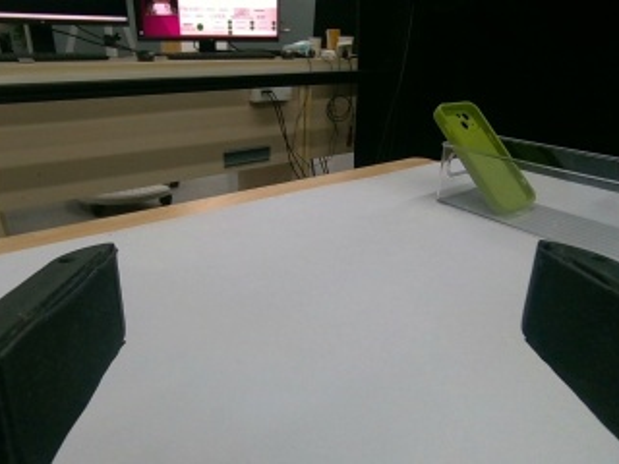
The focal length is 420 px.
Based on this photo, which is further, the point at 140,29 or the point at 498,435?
the point at 140,29

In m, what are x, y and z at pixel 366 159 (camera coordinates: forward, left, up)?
(1.657, -0.217, 0.282)

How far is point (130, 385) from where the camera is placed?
0.233 m

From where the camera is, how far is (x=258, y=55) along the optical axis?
1659 mm

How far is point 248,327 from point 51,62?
1.356m

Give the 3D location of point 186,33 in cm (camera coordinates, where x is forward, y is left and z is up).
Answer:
(168.0, 50.5, 81.3)

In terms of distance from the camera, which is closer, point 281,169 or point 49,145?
point 49,145

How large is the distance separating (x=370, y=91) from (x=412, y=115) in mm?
213

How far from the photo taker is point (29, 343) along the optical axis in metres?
0.058

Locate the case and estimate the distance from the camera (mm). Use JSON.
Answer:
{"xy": [488, 159], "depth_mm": 474}

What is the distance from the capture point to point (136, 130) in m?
1.378

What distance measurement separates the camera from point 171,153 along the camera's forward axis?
148.2cm

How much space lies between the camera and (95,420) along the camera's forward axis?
209 millimetres

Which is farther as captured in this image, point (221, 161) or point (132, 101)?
point (221, 161)

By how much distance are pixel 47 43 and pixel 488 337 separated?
71.71 inches

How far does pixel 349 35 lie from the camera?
2020 mm

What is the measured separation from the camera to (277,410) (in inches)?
8.78

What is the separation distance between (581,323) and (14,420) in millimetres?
96
